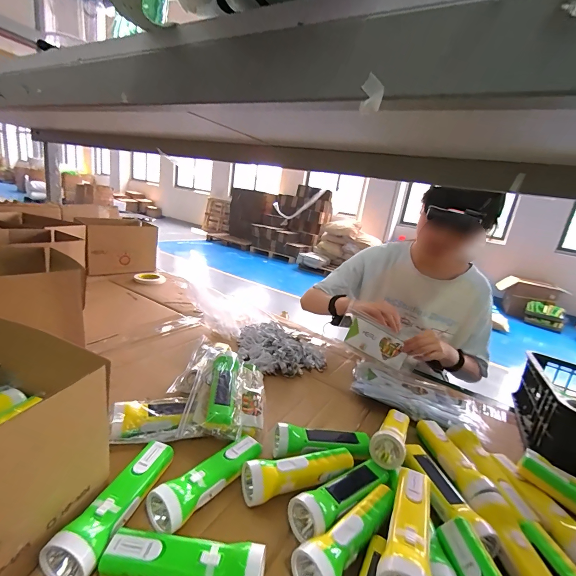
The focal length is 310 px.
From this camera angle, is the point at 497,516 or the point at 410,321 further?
the point at 410,321

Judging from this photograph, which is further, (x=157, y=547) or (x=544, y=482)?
(x=544, y=482)

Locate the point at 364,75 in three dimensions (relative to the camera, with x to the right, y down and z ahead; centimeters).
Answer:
(6.0, -16.6, 24.1)

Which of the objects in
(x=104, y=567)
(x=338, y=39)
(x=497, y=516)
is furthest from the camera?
(x=497, y=516)

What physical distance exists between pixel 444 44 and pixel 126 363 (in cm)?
72.9

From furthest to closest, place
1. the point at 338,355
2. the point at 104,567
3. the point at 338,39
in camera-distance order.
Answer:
the point at 338,355
the point at 104,567
the point at 338,39

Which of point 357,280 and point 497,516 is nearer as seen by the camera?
point 497,516

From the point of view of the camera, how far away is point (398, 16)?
16.6 cm

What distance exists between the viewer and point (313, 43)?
213mm

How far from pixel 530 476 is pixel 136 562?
1.909 feet

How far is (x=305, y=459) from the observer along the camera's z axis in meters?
0.46

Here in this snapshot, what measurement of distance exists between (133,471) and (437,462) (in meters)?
0.48

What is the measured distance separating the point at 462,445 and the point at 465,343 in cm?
43.3

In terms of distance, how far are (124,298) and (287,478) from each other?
89.9 centimetres

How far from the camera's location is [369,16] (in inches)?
6.73

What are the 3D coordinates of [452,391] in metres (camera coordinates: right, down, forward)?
(0.433, 0.273, 0.814)

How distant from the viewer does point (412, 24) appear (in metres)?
0.17

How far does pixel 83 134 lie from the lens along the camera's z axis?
1.01 metres

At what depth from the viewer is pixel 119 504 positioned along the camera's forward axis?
1.197ft

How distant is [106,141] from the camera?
936 mm

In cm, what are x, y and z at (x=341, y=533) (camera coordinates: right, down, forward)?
(6.4, 29.1, 36.5)

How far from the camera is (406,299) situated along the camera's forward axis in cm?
98.6

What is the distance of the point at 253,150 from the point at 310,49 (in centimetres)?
46.5
